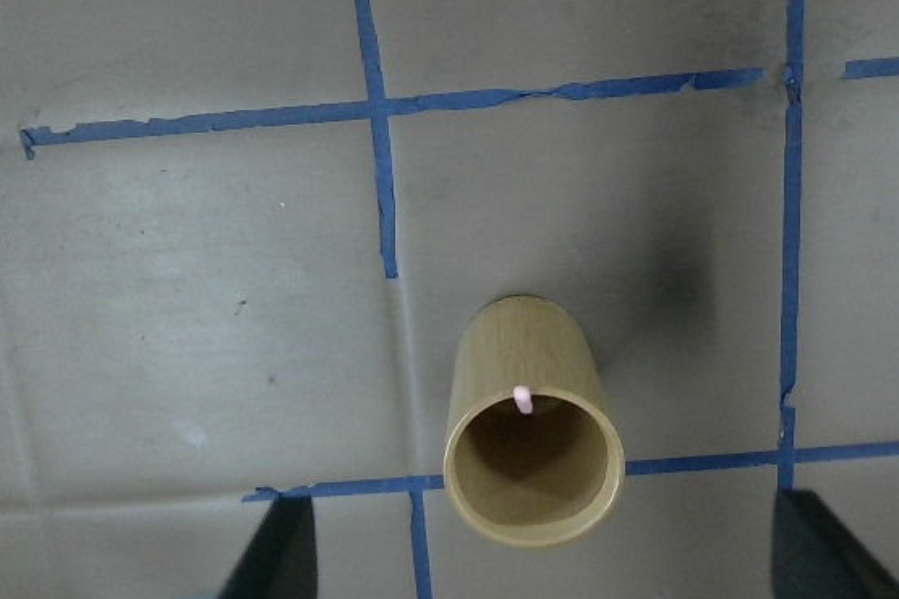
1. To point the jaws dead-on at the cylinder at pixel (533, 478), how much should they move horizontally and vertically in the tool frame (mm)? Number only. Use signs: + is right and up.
13, -89
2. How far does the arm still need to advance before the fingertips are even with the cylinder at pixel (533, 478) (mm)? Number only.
228
